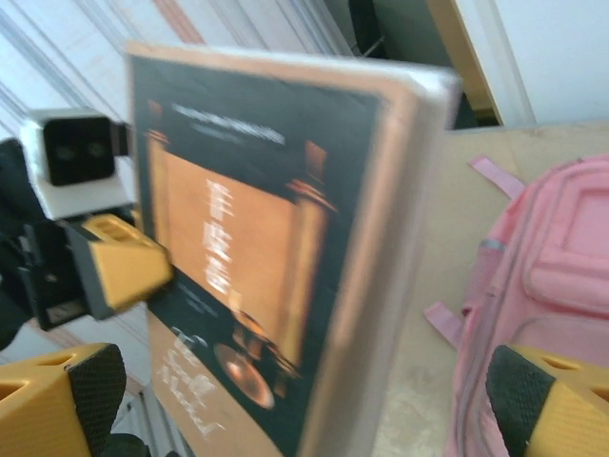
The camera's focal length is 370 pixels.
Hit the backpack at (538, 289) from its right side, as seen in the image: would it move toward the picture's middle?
yes
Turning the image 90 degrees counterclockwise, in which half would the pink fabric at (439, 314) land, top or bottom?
top
